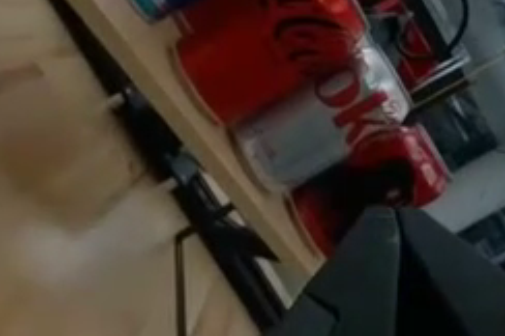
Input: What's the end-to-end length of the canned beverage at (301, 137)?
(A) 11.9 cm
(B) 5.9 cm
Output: A
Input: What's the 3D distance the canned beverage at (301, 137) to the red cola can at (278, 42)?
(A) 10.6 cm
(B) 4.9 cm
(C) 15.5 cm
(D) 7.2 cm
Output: D
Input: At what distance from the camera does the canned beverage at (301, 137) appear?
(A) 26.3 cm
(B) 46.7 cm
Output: B
